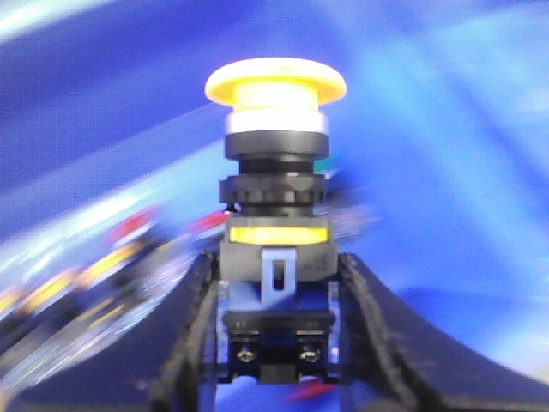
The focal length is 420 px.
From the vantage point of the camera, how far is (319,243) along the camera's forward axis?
0.298ft

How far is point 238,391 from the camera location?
0.344 m

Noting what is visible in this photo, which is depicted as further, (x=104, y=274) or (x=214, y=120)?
(x=214, y=120)

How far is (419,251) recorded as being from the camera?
12.05 inches

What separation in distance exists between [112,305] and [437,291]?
0.829 ft

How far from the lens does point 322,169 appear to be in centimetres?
39.5

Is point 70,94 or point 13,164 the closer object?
point 70,94

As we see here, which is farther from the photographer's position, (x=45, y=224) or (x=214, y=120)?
(x=214, y=120)

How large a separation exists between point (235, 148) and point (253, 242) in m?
0.020

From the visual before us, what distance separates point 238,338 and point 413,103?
0.701 feet

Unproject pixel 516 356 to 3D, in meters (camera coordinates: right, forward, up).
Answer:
(0.120, 0.210, -0.084)

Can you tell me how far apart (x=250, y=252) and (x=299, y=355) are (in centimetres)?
2.4

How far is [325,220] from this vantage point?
9.3 cm

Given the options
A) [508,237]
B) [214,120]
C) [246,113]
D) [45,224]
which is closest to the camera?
[246,113]

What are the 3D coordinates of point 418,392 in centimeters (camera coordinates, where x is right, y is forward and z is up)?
(1.7, 5.2, -2.5)

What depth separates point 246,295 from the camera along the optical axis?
0.297 feet

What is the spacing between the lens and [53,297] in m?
0.343

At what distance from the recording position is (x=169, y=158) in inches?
16.72

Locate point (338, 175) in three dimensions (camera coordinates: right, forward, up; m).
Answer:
(0.056, 0.372, 0.010)

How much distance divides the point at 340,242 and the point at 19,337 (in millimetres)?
271

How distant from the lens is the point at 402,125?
25.8cm

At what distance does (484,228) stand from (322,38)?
16.8 cm

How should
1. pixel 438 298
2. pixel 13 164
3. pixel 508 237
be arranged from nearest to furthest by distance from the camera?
pixel 508 237, pixel 438 298, pixel 13 164
